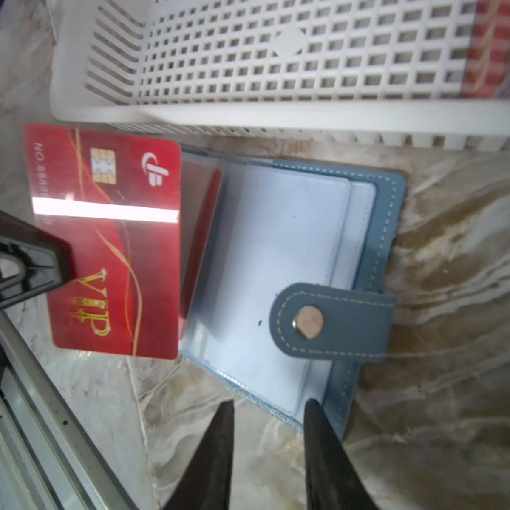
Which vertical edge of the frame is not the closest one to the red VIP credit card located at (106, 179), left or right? right
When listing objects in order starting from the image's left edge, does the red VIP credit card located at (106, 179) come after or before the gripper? before
